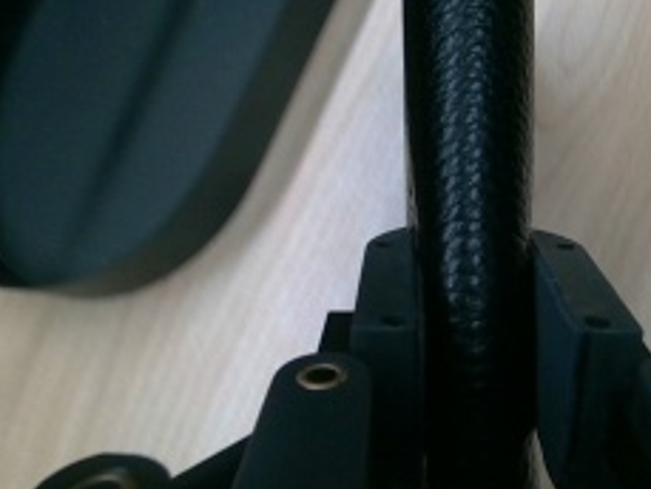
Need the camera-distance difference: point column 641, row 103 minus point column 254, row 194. -5.0 cm
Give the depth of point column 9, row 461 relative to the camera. 25.6 cm
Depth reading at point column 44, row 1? 29.5 cm
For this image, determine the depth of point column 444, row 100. 9.3 cm
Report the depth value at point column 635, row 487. 6.9 cm
